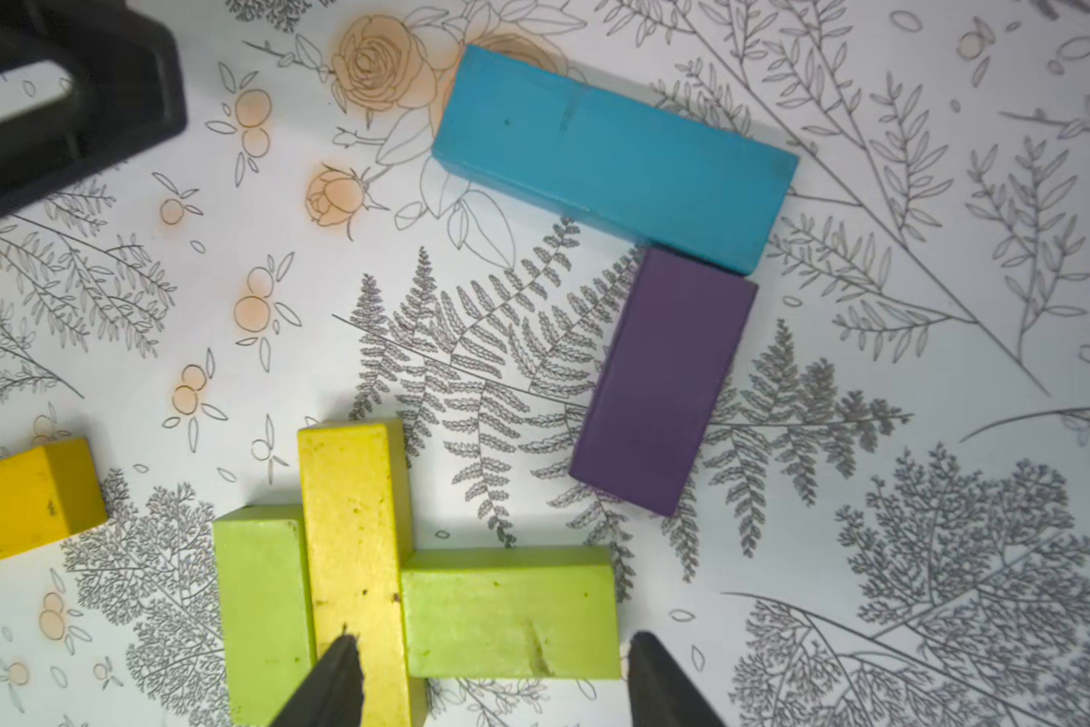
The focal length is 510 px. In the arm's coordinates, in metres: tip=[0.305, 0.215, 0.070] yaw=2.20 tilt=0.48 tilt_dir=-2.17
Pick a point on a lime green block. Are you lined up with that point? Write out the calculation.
Lime green block: pixel (507, 612)
Where the gripper would land: (518, 566)
Gap right in the image: about -0.003 m
Gap up in the image: about -0.011 m
Image right, in the arm's axes = (cos(yaw), sin(yaw)) = (cos(2.20), sin(2.20)) = (-0.589, 0.808)
Image up, in the arm's axes = (-sin(yaw), cos(yaw)) = (-0.808, -0.589)
Move = gap right * image right + gap up * image up = -0.003 * (-0.589, 0.808) + (-0.011) * (-0.808, -0.589) = (0.011, 0.004) m
Goal = tip + move = (0.305, 0.215) + (0.011, 0.004) = (0.316, 0.219) m
Distance to move = sqrt(0.011^2 + 0.004^2) = 0.012 m
Lined up (within 0.02 m)? 0.012 < 0.02, so yes
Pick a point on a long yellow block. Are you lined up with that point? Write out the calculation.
Long yellow block: pixel (351, 457)
Where the gripper would land: (518, 566)
Gap right in the image: about -0.049 m
Gap up in the image: about 0.027 m
Image right, in the arm's axes = (cos(yaw), sin(yaw)) = (cos(2.20), sin(2.20)) = (-0.589, 0.808)
Image up, in the arm's axes = (-sin(yaw), cos(yaw)) = (-0.808, -0.589)
Move = gap right * image right + gap up * image up = -0.049 * (-0.589, 0.808) + 0.027 * (-0.808, -0.589) = (0.007, -0.055) m
Goal = tip + move = (0.305, 0.215) + (0.007, -0.055) = (0.312, 0.160) m
Distance to move = sqrt(0.007^2 + (-0.055)^2) = 0.055 m
Lined up (within 0.02 m)? 0.055 >= 0.02, so no
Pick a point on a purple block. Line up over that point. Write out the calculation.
Purple block: pixel (685, 315)
Where the gripper would land: (518, 566)
Gap right in the image: about 0.041 m
Gap up in the image: about 0.064 m
Image right, in the arm's axes = (cos(yaw), sin(yaw)) = (cos(2.20), sin(2.20)) = (-0.589, 0.808)
Image up, in the arm's axes = (-sin(yaw), cos(yaw)) = (-0.808, -0.589)
Move = gap right * image right + gap up * image up = 0.041 * (-0.589, 0.808) + 0.064 * (-0.808, -0.589) = (-0.076, -0.005) m
Goal = tip + move = (0.305, 0.215) + (-0.076, -0.005) = (0.229, 0.210) m
Distance to move = sqrt((-0.076)^2 + (-0.005)^2) = 0.076 m
Lined up to begin with (within 0.02 m)? 0.076 >= 0.02, so no
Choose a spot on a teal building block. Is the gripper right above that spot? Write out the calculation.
Teal building block: pixel (674, 183)
Where the gripper would land: (518, 566)
Gap right in the image: about 0.039 m
Gap up in the image: about 0.096 m
Image right, in the arm's axes = (cos(yaw), sin(yaw)) = (cos(2.20), sin(2.20)) = (-0.589, 0.808)
Image up, in the arm's axes = (-sin(yaw), cos(yaw)) = (-0.808, -0.589)
Move = gap right * image right + gap up * image up = 0.039 * (-0.589, 0.808) + 0.096 * (-0.808, -0.589) = (-0.101, -0.025) m
Goal = tip + move = (0.305, 0.215) + (-0.101, -0.025) = (0.204, 0.190) m
Distance to move = sqrt((-0.101)^2 + (-0.025)^2) = 0.104 m
Lined up (within 0.02 m)? 0.104 >= 0.02, so no
